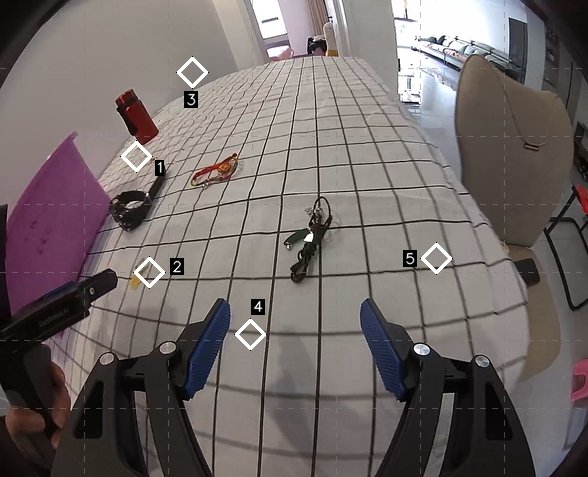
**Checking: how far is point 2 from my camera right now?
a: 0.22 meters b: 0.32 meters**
a

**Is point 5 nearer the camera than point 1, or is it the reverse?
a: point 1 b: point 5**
b

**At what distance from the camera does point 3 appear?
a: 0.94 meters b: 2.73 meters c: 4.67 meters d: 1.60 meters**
a

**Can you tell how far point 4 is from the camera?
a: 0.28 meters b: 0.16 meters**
b

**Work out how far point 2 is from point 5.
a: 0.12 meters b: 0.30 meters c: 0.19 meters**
b

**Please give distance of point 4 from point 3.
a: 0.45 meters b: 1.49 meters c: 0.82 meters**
b

